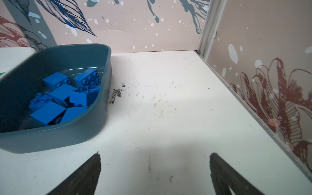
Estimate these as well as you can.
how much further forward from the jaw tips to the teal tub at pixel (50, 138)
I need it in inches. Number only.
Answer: 1.5
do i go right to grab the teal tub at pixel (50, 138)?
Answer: no
